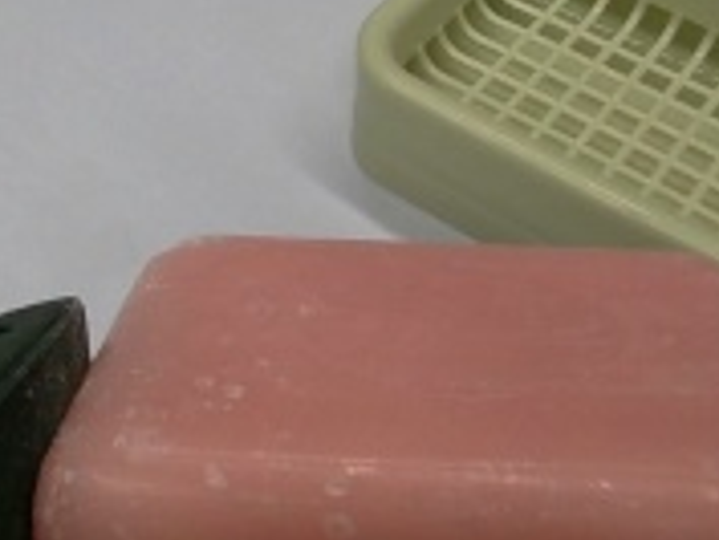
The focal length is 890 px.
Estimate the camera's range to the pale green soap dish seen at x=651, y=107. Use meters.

0.223 meters.

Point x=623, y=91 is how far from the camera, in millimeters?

222 millimeters.

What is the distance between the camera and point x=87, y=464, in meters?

0.073 meters.

